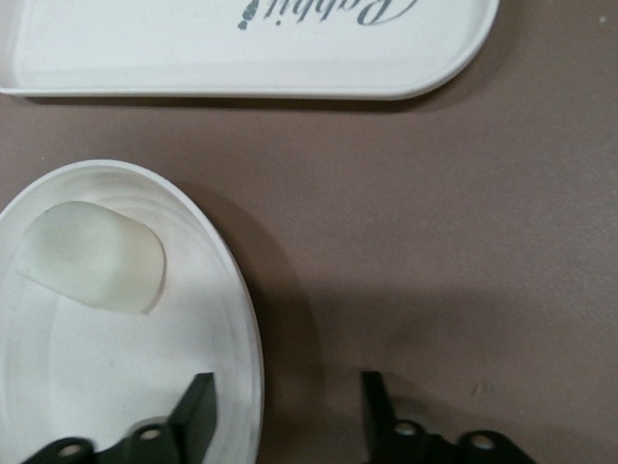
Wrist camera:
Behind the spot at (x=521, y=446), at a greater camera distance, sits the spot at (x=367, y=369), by 25 mm.
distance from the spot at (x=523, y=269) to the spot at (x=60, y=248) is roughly 173 mm
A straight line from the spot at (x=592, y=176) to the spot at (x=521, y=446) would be 93 mm long.
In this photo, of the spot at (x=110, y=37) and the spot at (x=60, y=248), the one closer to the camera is the spot at (x=60, y=248).
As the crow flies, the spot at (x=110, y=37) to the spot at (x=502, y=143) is 210 mm.
